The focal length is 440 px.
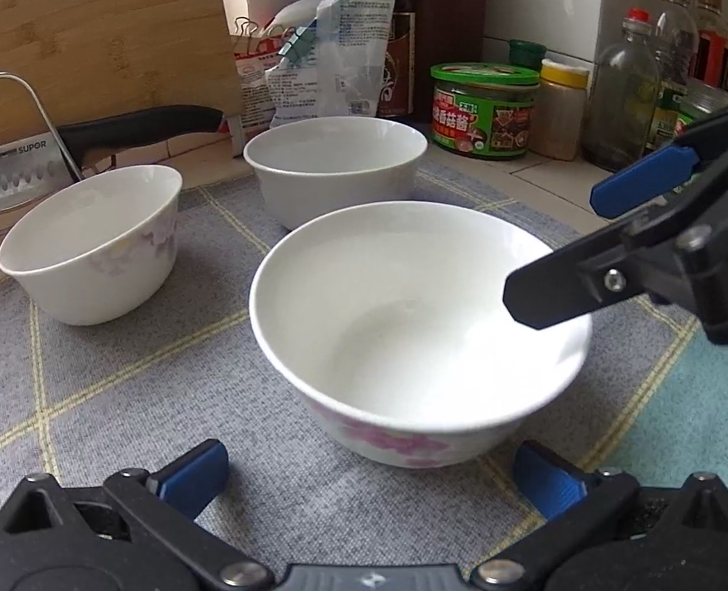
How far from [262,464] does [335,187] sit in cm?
13.6

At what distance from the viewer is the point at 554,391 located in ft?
0.324

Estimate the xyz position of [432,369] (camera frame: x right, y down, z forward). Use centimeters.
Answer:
(2.7, 2.9, 17.0)

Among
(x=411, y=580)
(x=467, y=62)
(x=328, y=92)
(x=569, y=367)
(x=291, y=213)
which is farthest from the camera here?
(x=467, y=62)

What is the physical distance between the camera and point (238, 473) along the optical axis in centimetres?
14.3

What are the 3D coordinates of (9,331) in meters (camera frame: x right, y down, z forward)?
(-0.216, 0.015, 0.202)

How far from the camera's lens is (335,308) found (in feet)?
0.567

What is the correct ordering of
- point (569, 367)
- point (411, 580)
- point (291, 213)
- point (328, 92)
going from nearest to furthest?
1. point (411, 580)
2. point (569, 367)
3. point (291, 213)
4. point (328, 92)

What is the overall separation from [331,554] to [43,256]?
0.225m

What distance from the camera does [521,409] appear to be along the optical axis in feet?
0.314

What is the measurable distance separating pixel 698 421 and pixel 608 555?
0.150 metres

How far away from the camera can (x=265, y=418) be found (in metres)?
0.163

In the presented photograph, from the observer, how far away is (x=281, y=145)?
0.280 metres

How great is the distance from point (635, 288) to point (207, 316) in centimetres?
18.8

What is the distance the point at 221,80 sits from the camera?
320 millimetres

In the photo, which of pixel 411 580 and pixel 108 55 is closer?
pixel 411 580

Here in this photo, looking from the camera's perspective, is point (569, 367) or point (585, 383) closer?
point (569, 367)

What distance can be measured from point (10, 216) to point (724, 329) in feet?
1.279

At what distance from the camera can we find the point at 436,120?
0.387 metres

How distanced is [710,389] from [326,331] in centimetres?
19.0

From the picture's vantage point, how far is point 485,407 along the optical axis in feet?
0.496

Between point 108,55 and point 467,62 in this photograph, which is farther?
point 467,62

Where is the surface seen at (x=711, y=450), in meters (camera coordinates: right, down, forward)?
(0.154, 0.064, 0.139)
